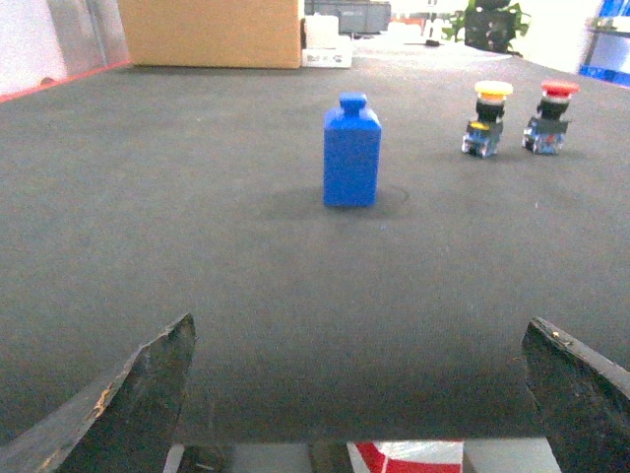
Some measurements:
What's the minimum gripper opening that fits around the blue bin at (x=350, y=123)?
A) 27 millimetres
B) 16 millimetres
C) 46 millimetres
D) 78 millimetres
C
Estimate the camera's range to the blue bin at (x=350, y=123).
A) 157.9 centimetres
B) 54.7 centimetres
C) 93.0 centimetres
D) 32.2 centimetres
D
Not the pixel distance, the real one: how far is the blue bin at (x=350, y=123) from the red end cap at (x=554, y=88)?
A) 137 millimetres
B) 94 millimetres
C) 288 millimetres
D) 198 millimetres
C
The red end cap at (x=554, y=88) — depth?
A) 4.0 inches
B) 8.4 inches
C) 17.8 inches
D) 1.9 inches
C
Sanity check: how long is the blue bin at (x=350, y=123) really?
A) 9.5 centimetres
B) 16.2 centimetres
A
